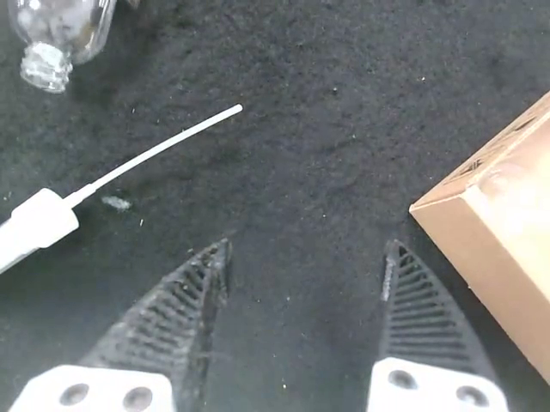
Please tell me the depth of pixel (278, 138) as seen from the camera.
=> Around 8.1 in.
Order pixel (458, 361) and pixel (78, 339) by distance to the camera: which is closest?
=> Pixel (458, 361).
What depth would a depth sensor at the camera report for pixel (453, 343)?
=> Around 3.4 in.
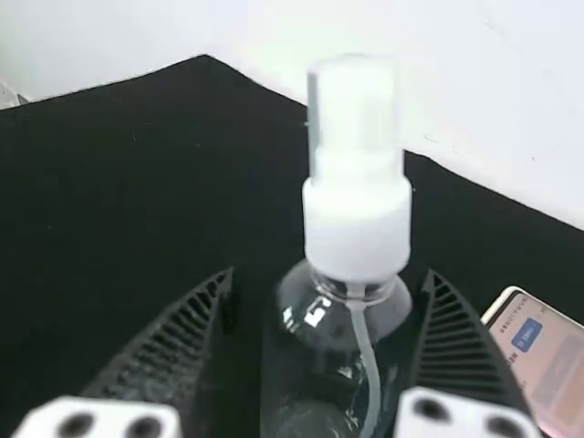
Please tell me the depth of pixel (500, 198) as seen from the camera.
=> Around 13.1 in.
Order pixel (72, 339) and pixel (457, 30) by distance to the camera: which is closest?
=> Pixel (72, 339).
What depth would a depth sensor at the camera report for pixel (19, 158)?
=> Around 12.4 in.
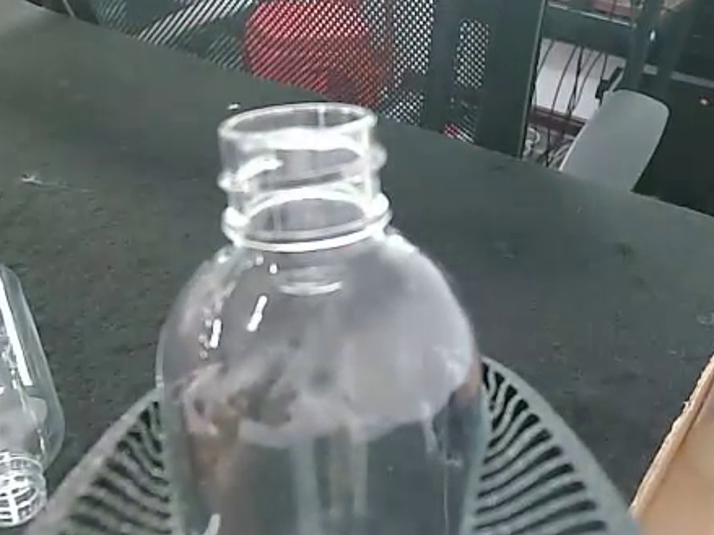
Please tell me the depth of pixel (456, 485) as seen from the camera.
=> Around 4.8 in.
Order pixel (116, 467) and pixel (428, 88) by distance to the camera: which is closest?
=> Pixel (116, 467).
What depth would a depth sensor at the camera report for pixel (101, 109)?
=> Around 18.4 in.
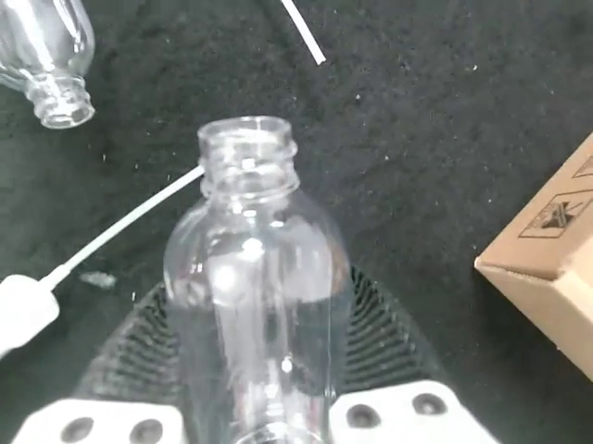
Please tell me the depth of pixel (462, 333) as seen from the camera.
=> Around 6.9 in.
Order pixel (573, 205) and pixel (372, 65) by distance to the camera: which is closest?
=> Pixel (573, 205).
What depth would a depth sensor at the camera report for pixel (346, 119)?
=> Around 6.9 in.
